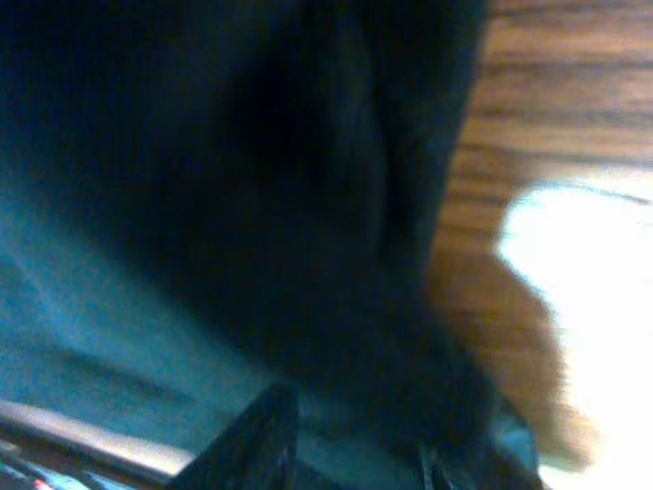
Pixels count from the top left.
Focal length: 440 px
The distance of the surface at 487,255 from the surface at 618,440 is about 8.7 centimeters.
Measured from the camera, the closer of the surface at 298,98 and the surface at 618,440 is the surface at 298,98.
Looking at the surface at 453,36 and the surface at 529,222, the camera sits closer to the surface at 453,36.
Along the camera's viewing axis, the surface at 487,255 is 10.3 centimeters out.
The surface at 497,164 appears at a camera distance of 8.6 centimeters.
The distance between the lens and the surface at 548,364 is 12.1 centimeters.
